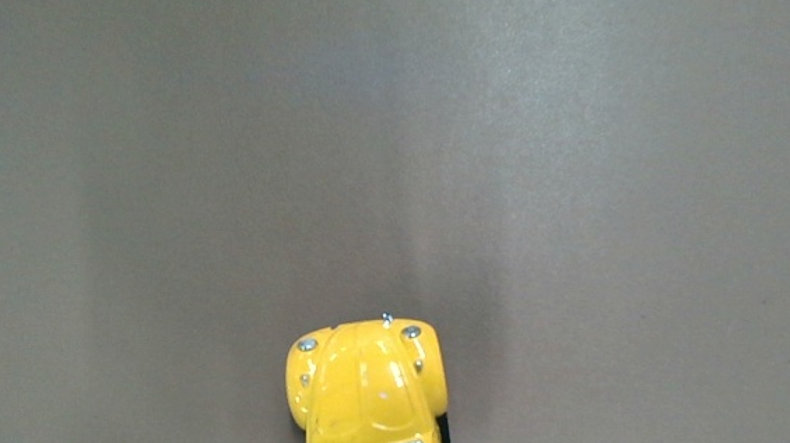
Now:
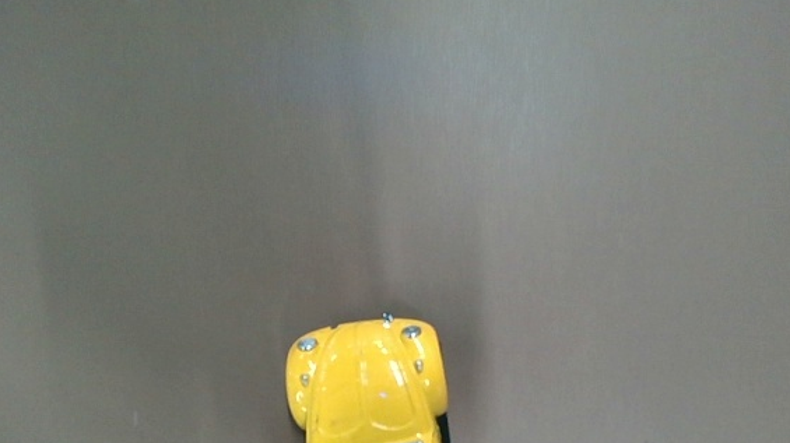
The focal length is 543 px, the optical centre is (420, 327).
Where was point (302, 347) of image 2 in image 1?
moved
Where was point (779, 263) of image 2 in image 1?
out of view
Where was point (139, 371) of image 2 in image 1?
out of view
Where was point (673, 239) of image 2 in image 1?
out of view
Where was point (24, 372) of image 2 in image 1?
out of view
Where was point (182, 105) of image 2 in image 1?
out of view
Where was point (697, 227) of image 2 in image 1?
out of view
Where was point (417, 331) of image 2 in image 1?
moved
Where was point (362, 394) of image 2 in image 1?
moved
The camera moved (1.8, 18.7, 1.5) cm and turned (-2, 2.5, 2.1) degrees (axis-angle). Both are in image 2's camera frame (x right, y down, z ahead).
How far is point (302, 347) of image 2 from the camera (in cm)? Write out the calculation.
Same point in image 1: it moved, so can't triangulate
Depth by eye ~ 15.3 cm
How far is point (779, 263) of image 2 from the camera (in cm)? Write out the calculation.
Same point in image 1: out of view, so can't triangulate
Depth by eye ~ 17.9 cm
